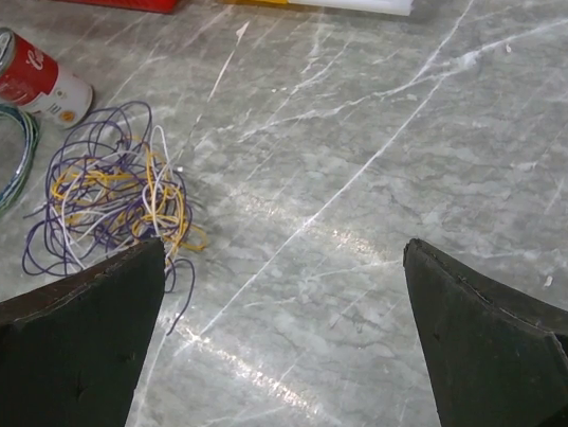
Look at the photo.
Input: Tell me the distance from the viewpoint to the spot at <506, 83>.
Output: 13 inches
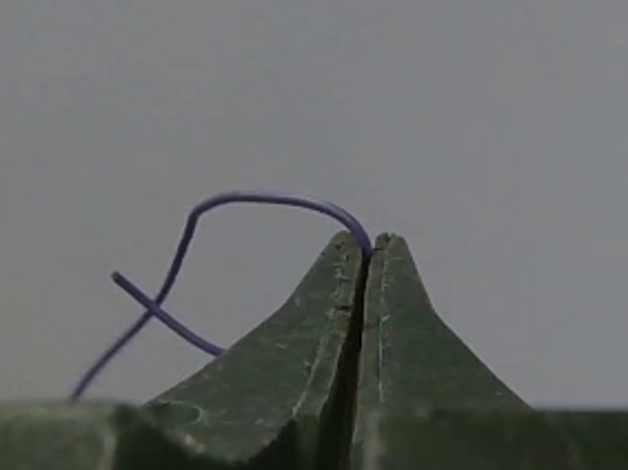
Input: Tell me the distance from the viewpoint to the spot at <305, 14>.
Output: 23 inches
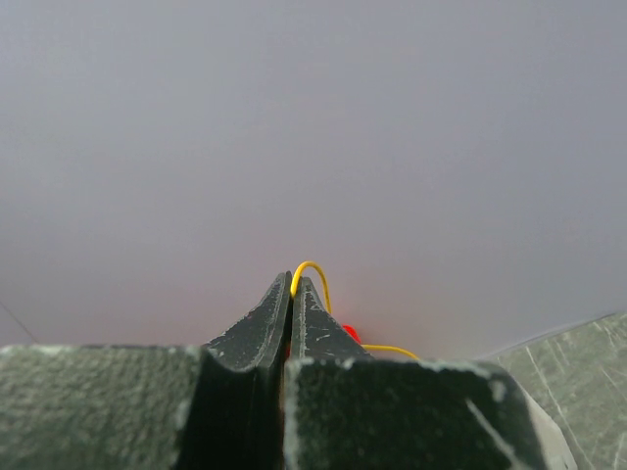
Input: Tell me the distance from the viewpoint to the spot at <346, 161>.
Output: 22 inches
